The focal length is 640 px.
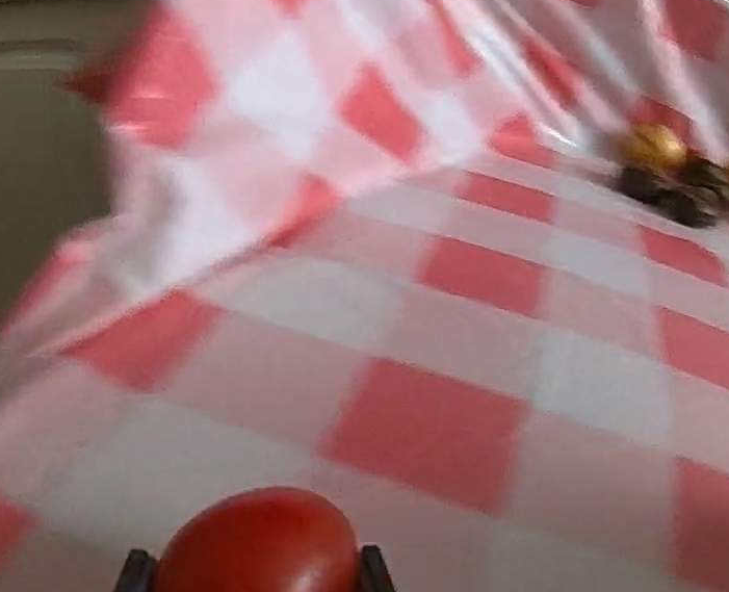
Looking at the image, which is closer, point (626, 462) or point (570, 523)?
point (570, 523)

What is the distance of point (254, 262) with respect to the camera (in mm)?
270

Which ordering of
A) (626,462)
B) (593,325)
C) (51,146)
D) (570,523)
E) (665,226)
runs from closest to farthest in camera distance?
(570,523), (626,462), (593,325), (665,226), (51,146)

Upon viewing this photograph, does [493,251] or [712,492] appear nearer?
[712,492]

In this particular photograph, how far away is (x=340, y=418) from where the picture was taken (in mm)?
198

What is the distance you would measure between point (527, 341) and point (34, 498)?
0.188 meters

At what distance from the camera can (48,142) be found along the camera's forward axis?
795 mm

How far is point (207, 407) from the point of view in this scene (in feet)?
0.634

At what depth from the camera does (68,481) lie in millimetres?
159

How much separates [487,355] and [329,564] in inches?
5.80

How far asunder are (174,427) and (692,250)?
1.110 ft

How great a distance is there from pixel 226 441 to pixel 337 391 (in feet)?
0.141

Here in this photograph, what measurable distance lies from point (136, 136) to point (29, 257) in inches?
32.61

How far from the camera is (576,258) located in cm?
32.6

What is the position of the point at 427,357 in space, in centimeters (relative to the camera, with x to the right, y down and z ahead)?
(2.3, 2.2, 23.2)

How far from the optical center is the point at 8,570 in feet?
0.430

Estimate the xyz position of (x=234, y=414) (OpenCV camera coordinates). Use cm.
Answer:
(-4.0, 3.6, 19.2)

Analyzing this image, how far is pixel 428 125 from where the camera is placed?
400 mm

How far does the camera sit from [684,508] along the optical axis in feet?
0.605

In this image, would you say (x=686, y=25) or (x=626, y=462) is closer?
(x=626, y=462)

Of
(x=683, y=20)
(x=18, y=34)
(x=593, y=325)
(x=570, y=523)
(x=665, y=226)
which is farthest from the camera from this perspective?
(x=18, y=34)

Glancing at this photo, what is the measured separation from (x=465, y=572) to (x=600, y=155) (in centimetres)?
44.7

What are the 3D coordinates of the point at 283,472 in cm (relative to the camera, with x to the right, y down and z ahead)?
(-2.3, 5.0, 17.5)
